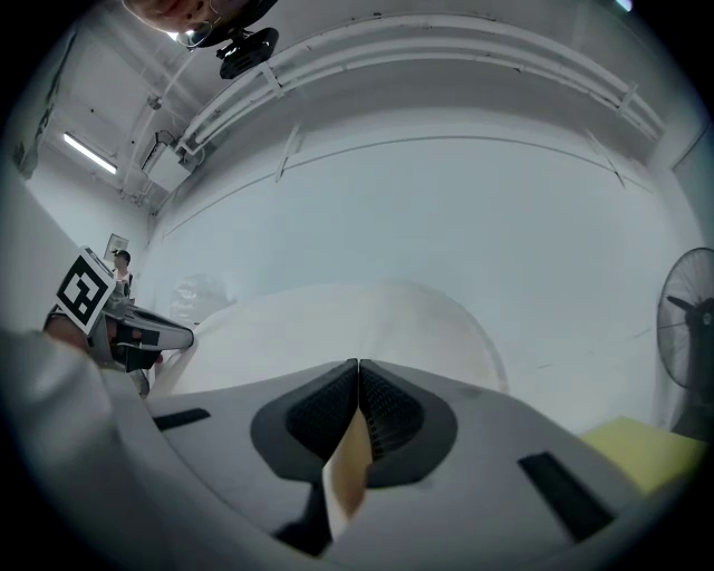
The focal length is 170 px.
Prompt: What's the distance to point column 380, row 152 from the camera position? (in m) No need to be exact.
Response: Roughly 0.77 metres

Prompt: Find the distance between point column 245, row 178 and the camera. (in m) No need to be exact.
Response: Roughly 1.12 metres

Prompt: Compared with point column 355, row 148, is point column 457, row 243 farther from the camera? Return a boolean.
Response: False

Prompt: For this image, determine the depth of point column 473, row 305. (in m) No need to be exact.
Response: Roughly 0.49 metres

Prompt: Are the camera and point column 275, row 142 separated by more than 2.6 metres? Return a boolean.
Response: False

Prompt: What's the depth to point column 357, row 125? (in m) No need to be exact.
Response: Roughly 0.91 metres

